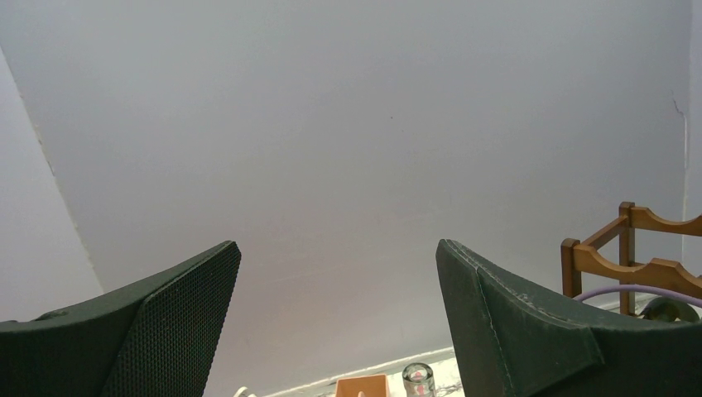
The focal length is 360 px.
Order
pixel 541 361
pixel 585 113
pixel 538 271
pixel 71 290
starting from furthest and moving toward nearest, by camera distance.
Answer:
pixel 538 271 > pixel 585 113 > pixel 71 290 > pixel 541 361

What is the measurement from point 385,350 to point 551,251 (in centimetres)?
40.5

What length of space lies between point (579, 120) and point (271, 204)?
60.6 centimetres

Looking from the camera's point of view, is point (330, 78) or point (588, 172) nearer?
point (330, 78)

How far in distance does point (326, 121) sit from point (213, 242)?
29.5cm

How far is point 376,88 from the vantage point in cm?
61.7

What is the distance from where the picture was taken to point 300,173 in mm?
632

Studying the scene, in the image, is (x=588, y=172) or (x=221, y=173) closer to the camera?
(x=221, y=173)

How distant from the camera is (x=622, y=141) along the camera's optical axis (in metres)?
0.712

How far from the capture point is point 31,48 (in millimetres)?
538

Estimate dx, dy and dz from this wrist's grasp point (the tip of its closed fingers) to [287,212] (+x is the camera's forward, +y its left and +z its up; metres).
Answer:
(0.496, 0.113, 0.000)

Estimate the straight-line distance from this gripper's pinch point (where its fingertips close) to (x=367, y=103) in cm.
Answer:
50.9

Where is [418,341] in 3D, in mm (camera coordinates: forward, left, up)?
(748, -134, -292)

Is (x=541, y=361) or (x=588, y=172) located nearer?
(x=541, y=361)

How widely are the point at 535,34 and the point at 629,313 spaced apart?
0.557 m

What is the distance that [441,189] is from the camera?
0.676 metres

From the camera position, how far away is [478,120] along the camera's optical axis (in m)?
0.655

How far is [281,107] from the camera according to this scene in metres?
0.603

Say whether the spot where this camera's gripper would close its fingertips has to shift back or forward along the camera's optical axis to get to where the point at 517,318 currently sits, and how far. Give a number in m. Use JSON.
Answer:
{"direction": "back", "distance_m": 0.070}

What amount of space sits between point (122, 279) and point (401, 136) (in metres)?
0.566

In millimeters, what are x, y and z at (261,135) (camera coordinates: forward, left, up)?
(608, 159, 114)

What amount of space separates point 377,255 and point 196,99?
0.420m

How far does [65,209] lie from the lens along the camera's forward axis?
23.16 inches

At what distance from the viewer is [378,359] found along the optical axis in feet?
2.435

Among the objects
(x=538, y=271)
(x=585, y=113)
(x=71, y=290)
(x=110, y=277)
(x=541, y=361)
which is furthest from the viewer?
(x=538, y=271)

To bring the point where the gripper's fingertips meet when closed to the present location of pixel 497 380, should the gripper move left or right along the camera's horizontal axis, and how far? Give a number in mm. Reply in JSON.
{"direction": "right", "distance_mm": 43}

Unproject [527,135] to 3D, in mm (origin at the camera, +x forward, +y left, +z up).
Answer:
(677, -329, 128)
